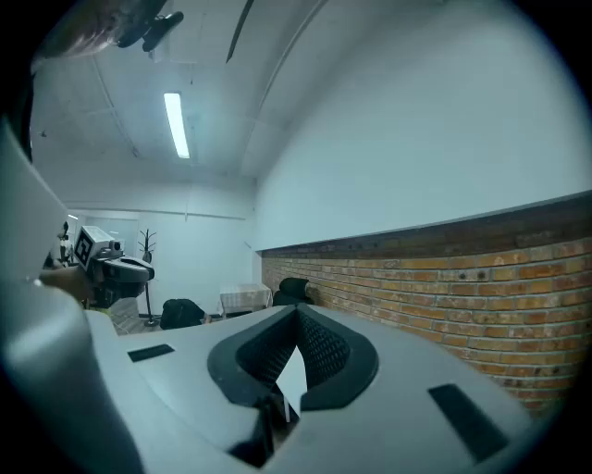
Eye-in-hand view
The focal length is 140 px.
The distance between the lens and the point at (253, 165) is 2.59 m.
Measured from the camera, the point at (246, 250) is 2.83 m away.
Going straight from the point at (230, 143) to the point at (308, 260) covers 2.33 m.
Along the camera's viewing axis, the point at (308, 260) is 1.38 m out.
The point at (414, 313) sits 0.53 m from the camera.
The distance between the lens and the point at (272, 185) is 2.06 m.
Measured from the camera, the point at (230, 143) is 2.02 m away.
The estimated depth of the point at (374, 267) from the camera is 0.77 m.
